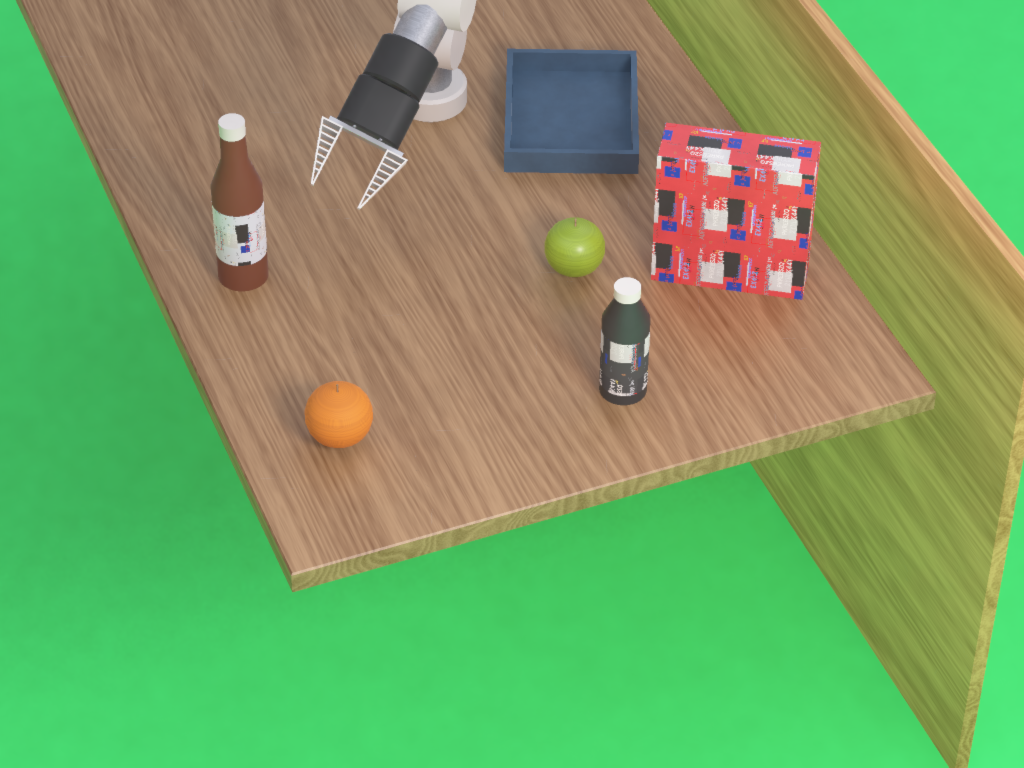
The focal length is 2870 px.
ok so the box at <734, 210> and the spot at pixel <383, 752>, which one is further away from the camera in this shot spot at pixel <383, 752>
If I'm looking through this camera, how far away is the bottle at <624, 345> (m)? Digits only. 3.19
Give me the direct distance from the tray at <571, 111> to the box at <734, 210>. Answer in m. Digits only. 0.40
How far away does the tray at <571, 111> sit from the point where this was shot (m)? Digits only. 3.65
